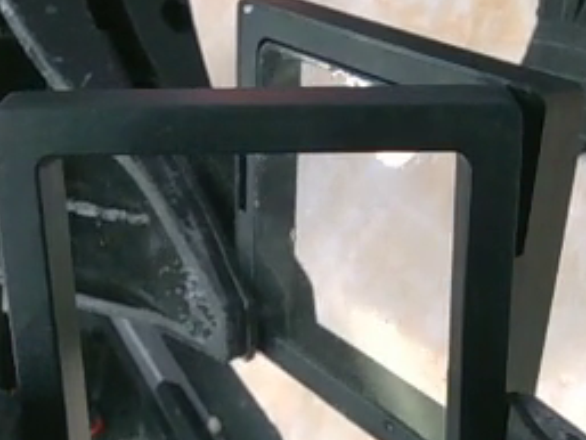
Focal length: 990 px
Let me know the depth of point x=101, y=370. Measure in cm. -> About 56 centimetres.
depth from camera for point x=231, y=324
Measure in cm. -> The camera is 19 centimetres from point x=231, y=324.
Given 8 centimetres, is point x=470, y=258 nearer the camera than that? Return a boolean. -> False
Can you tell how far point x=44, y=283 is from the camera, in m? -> Looks like 0.13 metres.
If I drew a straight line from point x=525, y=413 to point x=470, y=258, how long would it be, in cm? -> Estimated: 2 centimetres.
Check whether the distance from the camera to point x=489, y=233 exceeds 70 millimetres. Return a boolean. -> True
